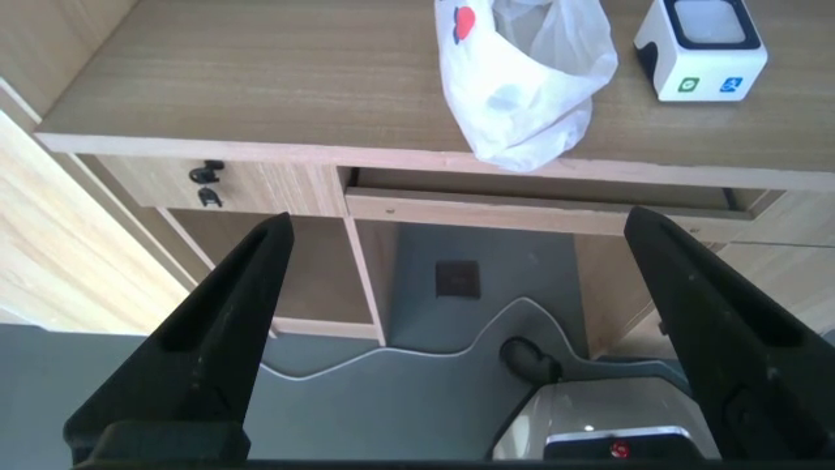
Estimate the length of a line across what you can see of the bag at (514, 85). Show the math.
Real size: about 15.3 cm
Endpoints: (444, 85), (603, 85)
Apparent size = 603 - 444 = 159 px
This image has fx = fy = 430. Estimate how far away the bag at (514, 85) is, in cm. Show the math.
Depth = focal length * real size / apparent size = 430 * 15.3 / 159 = 41.4 cm
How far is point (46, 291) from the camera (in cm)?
83.8
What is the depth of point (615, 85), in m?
0.505
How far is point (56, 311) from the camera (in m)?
0.923
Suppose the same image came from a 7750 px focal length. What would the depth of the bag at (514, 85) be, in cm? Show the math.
Depth = focal length * real size / apparent size = 7750 * 15.3 / 159 = 745.8 cm
